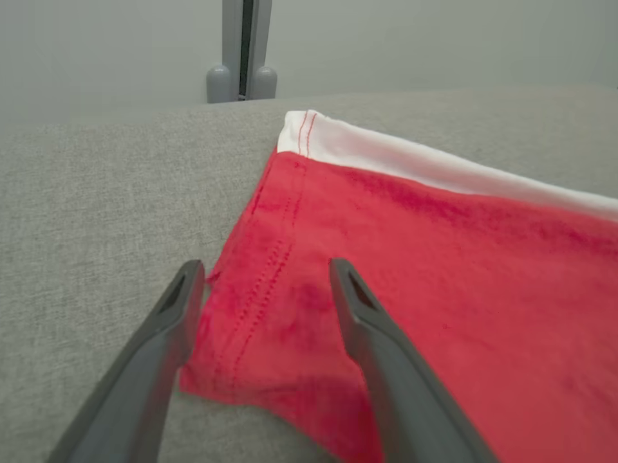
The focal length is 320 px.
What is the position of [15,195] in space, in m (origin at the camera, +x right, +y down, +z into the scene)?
(-0.140, -0.018, 0.133)

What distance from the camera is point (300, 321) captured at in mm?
114

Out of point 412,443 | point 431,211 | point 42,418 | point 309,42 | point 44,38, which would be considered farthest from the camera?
point 309,42

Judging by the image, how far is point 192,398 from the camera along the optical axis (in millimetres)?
96

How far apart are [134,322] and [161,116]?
0.148m

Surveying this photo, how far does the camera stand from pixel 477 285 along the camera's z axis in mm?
139

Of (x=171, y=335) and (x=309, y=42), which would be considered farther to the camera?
(x=309, y=42)

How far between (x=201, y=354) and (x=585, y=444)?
0.128 meters

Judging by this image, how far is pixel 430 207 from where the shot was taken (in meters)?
0.166

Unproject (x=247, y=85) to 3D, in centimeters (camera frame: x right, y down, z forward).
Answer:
(-10.5, -24.9, 53.6)

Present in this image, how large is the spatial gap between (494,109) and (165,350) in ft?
1.089

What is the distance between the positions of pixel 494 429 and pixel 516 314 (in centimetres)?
5.0

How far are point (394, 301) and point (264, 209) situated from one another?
0.069 m

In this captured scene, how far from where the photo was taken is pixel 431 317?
12.5cm

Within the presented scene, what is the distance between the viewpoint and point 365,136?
18.1 centimetres

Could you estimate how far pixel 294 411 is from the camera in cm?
9.7

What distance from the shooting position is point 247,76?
20.86 inches

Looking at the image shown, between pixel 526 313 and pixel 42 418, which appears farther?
pixel 526 313

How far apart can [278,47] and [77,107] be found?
325 millimetres

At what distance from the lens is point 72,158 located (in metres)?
0.157

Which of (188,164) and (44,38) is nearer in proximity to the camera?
(188,164)

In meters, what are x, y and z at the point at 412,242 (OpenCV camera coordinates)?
(0.048, 0.006, 0.150)

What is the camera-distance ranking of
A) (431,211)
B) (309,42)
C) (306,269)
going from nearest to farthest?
1. (306,269)
2. (431,211)
3. (309,42)
